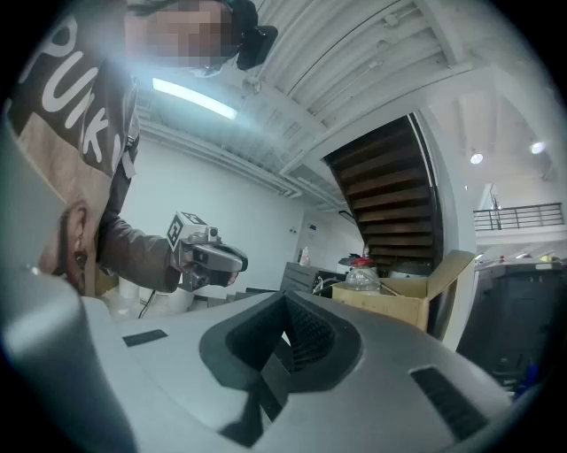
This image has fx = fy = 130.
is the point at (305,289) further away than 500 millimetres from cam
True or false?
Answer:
True
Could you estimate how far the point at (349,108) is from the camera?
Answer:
118.5 centimetres
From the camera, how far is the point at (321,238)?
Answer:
392.0 centimetres
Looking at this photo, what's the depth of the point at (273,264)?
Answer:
305.1 centimetres
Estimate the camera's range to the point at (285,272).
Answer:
157.7 centimetres
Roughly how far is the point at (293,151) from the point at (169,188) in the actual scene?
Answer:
234.4 centimetres
